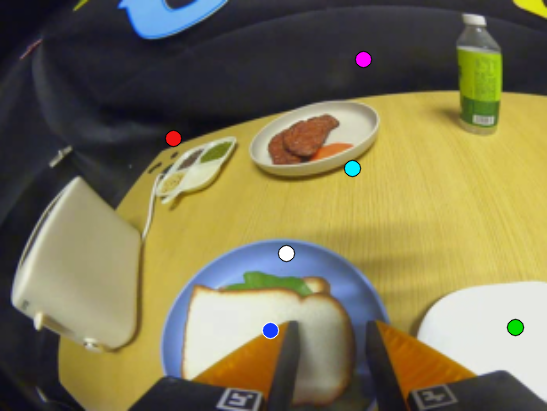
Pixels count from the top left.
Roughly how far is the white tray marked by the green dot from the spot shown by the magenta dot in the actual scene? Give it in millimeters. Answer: 558 mm
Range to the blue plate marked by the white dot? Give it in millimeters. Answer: 220 mm
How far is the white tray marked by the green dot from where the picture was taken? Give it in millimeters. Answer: 97 mm
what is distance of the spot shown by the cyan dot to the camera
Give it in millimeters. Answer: 311 mm
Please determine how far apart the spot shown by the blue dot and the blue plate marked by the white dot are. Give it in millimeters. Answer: 96 mm
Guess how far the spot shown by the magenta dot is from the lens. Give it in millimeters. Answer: 429 mm
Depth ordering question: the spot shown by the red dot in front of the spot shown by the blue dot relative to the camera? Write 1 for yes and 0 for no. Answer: 0
